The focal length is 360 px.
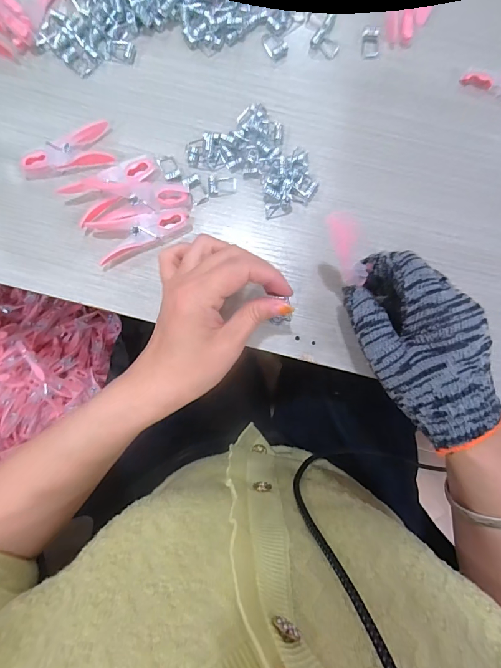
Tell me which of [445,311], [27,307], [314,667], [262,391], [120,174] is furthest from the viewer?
[27,307]

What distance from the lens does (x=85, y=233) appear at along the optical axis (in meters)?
0.304

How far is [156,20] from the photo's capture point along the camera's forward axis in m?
0.307

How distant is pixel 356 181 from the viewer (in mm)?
301

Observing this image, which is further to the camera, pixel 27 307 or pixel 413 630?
pixel 27 307

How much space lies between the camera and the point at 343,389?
0.405 m

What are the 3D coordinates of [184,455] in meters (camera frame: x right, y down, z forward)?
(-0.083, 0.152, 0.455)

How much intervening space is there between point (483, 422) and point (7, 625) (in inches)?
11.39

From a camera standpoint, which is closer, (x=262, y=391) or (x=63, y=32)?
(x=63, y=32)

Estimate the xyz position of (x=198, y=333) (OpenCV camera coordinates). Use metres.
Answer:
(-0.033, 0.000, 0.234)

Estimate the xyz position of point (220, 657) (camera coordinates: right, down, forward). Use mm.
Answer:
(-13, 139, 156)

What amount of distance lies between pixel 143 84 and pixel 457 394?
1.133 ft

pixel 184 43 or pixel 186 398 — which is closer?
pixel 186 398

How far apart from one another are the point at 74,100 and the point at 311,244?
0.786 ft

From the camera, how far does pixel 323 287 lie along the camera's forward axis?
0.976 ft

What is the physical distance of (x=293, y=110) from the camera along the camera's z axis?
0.305 metres

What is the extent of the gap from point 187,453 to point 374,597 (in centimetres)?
30.3

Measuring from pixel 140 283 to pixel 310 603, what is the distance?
0.247 metres

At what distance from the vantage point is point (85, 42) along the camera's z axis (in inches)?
12.10

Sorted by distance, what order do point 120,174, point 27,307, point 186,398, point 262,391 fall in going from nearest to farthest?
point 186,398 < point 120,174 < point 262,391 < point 27,307

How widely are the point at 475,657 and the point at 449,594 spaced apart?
0.029 metres

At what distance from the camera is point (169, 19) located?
1.011 ft

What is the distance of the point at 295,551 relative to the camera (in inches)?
8.49
